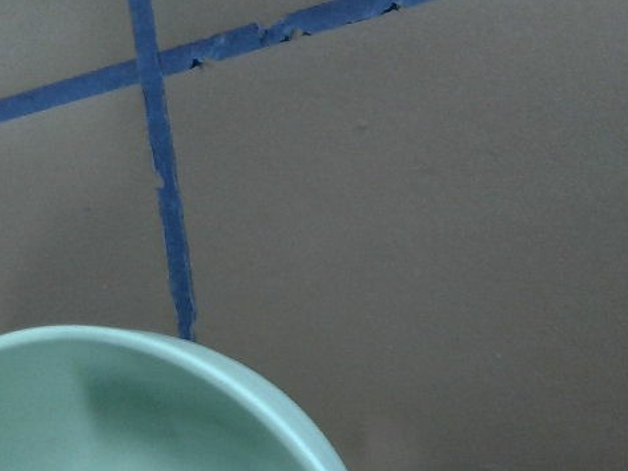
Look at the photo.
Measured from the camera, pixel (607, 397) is 19 cm away.
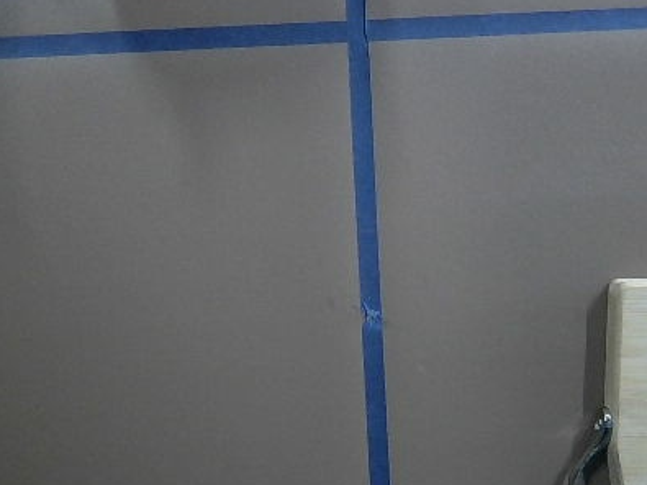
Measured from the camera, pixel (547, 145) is 36 cm away.
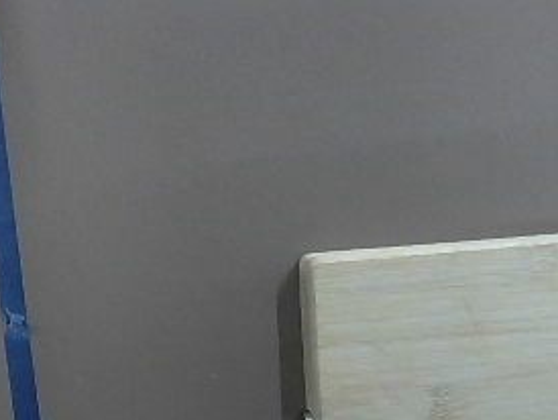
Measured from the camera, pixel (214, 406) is 38 cm away.
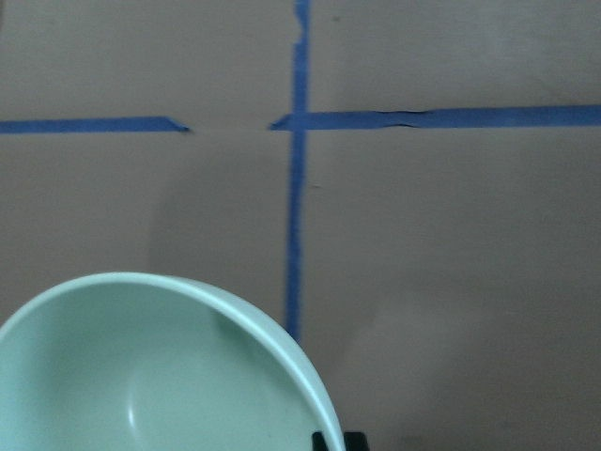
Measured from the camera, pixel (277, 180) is 26 cm away.
